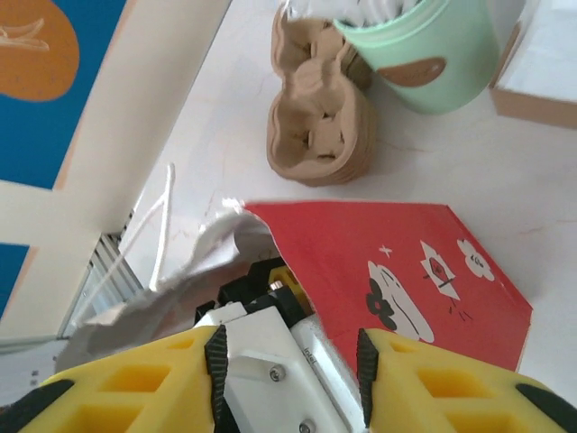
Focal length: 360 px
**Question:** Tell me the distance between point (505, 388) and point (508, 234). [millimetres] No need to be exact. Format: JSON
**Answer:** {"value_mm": 300}

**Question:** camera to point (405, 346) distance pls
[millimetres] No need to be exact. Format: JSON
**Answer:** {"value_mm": 79}

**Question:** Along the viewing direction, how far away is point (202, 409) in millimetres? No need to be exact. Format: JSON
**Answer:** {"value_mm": 75}

